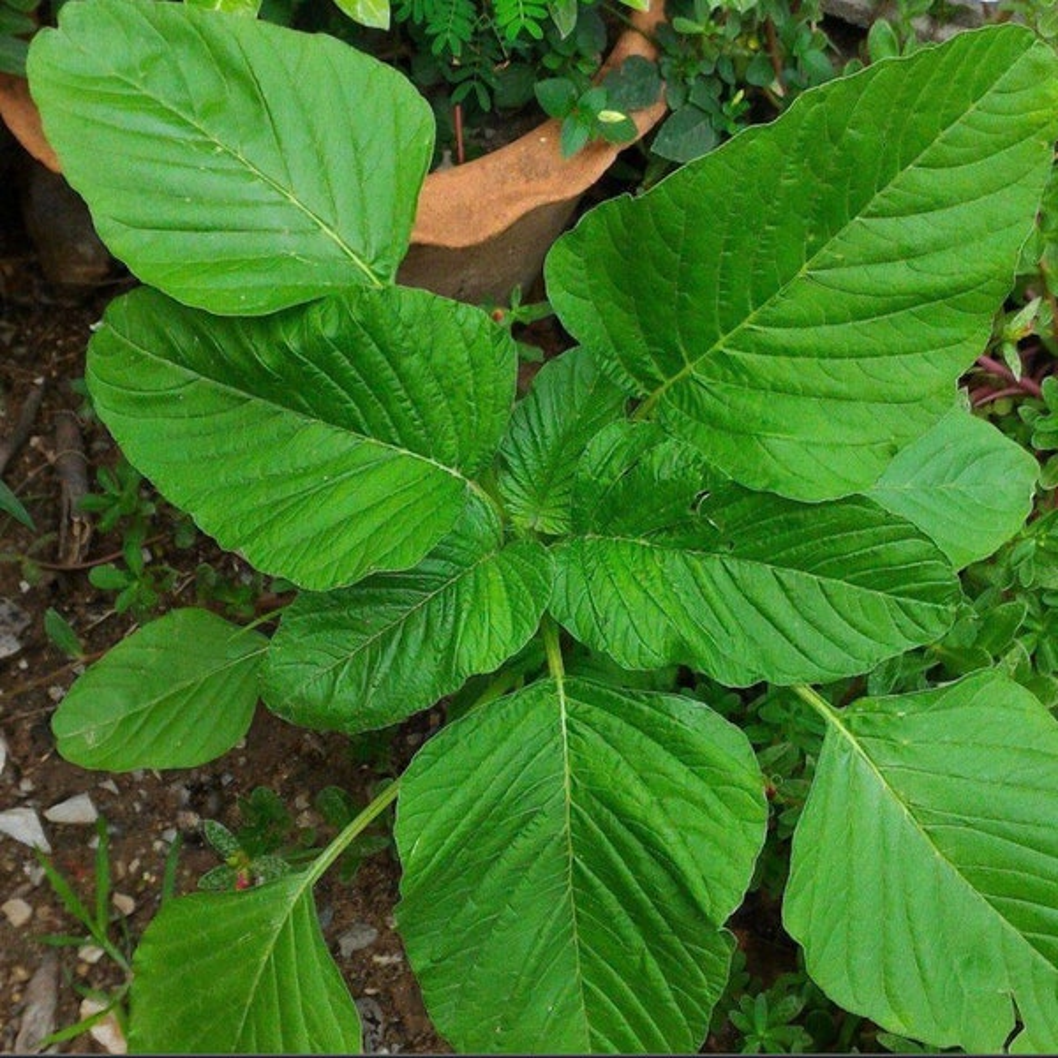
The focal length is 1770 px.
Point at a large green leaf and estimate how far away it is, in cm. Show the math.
Pixel: (311, 422)
Edge pixels: (96, 401), (498, 439)
Size in pixels = √((498 - 96)² + (439 - 401)²) = 404 px
True size ≈ 12.9 cm
Distance from the camera = focal length × true size / size in pixels = 1770 × 12.9 / 404 = 56.5 cm
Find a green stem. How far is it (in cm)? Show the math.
Pixel: (351, 833)
Edge pixels: (305, 882), (399, 780)
Size in pixels = √((399 - 305)² + (882 - 780)²) = 139 px
True size ≈ 4.9 cm
Distance from the camera = focal length × true size / size in pixels = 1770 × 4.9 / 139 = 62.4 cm
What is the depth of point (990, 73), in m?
0.524
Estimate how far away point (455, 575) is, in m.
0.582
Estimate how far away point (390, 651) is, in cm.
57.5
